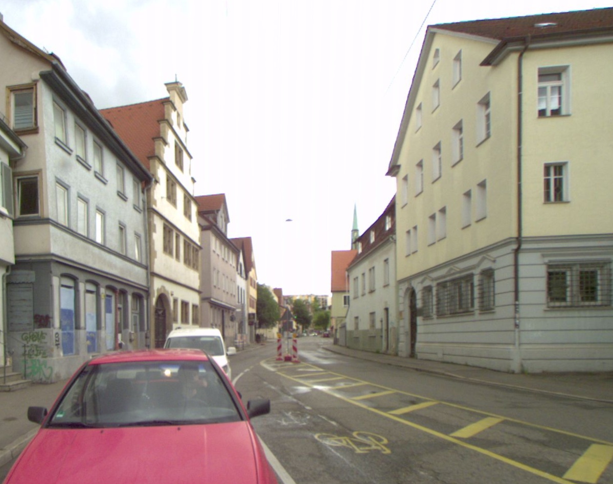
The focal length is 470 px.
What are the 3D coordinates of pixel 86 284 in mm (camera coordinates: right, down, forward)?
(-7922, 1358, 15556)

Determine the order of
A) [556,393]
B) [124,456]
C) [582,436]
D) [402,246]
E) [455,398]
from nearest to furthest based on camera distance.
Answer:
[124,456], [582,436], [455,398], [556,393], [402,246]

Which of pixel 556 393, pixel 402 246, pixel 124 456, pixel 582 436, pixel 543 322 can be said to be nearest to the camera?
pixel 124 456

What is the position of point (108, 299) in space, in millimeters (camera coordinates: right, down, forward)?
(-9024, 2400, 19704)

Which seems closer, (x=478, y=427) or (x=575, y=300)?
(x=478, y=427)

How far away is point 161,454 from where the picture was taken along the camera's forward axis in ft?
8.73

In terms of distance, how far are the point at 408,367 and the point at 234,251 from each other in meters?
29.0

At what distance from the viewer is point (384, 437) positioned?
7315 mm

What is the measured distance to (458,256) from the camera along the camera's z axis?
21.6 metres

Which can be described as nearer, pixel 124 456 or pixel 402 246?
pixel 124 456

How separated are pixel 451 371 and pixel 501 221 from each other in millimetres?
5597

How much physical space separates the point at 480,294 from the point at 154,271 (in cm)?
1476

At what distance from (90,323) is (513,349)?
14715 mm

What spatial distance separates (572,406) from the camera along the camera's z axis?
1171 cm

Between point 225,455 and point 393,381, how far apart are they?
14.2 m

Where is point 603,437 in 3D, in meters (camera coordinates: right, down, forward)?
(4.40, 3.07, 7.94)

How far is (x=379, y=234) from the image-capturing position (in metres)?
37.1

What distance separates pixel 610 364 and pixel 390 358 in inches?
461

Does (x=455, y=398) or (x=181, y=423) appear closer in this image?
(x=181, y=423)

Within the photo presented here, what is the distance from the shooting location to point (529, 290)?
1771 centimetres

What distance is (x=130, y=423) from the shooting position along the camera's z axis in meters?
3.75

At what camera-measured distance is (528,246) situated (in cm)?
1792

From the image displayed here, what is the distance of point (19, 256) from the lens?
12.8 metres
